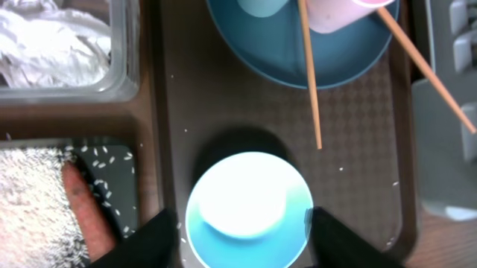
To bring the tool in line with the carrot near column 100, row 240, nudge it left.
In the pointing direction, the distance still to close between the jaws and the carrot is 84 millimetres.
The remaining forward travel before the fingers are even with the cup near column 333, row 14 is 183 millimetres.
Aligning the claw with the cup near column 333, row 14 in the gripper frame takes 88 millimetres right and 74 millimetres up.
